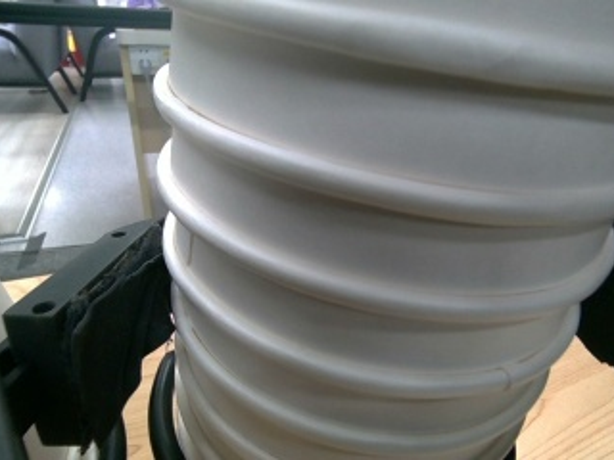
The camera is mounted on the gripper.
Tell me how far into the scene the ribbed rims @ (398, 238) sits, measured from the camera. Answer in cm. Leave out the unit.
4.3
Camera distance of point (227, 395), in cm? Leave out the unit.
6.2
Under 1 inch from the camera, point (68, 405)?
nope
